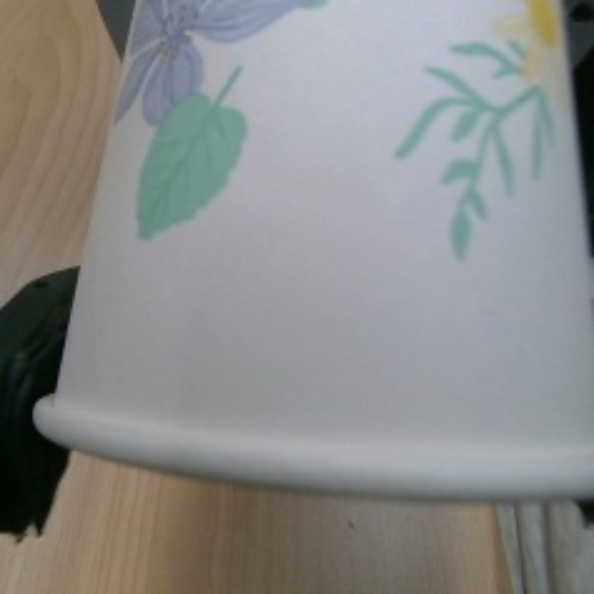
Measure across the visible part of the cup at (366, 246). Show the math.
Actual size ≈ 6.2 cm
Edges: (86, 246), (587, 246)
Apparent size = 587 - 86 = 501 px
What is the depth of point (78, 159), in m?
0.288
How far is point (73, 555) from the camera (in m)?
0.182
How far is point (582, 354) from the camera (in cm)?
6.1
